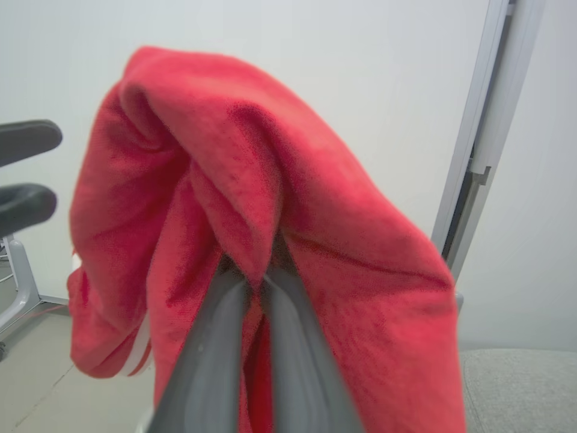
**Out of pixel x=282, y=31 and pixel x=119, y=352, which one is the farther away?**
Pixel x=282, y=31, it's more distant.

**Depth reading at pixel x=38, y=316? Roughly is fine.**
That's 76 cm.

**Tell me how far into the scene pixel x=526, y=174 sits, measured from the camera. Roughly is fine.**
Depth: 54 cm.

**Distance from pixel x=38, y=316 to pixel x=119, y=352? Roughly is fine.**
Close to 95 cm.

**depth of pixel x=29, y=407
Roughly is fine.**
Roughly 54 cm from the viewpoint.

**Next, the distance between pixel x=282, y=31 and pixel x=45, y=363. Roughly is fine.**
The distance is about 88 cm.

